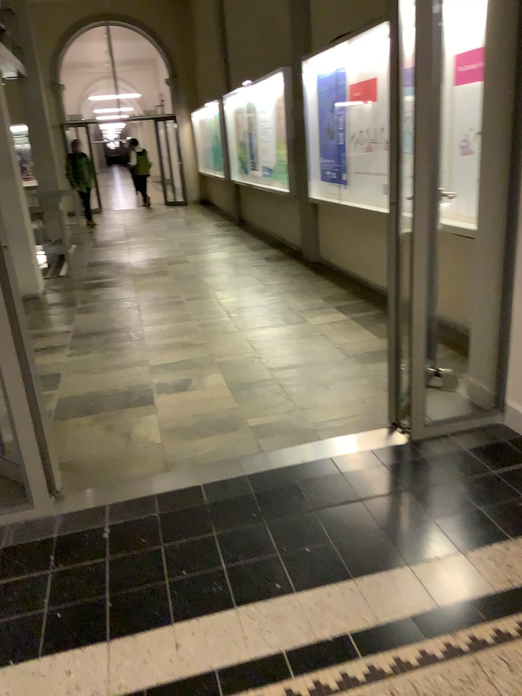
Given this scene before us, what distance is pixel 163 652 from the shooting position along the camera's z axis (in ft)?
5.61

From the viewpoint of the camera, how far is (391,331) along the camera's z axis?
108 inches

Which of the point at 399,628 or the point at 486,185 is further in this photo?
the point at 486,185

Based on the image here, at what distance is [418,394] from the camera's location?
9.11 feet

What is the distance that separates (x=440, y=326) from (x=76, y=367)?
2476 millimetres

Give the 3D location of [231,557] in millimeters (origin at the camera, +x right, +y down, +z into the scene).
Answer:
(-103, 781, 2080)

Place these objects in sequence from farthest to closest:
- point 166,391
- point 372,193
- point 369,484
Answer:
point 372,193, point 166,391, point 369,484

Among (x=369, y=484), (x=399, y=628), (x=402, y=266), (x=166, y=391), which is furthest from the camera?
(x=166, y=391)

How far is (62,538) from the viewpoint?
2258mm

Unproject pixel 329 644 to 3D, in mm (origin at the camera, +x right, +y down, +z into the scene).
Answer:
(202, 890, 1691)

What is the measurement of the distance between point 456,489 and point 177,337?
2684 millimetres

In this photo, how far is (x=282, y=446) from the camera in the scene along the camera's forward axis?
2.79 m

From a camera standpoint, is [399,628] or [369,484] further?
[369,484]

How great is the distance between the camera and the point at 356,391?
10.9ft

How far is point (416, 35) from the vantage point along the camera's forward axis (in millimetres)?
3453

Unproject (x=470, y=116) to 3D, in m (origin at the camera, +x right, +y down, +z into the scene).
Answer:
(1.35, -1.44, 3.71)

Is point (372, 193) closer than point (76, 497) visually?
No

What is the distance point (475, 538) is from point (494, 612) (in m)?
0.34

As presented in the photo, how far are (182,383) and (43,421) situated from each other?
90cm

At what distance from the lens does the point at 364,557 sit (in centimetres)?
202

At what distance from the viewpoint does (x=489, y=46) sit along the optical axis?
246 centimetres

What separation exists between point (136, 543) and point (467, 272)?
2.11 meters

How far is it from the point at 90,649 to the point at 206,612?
36 centimetres
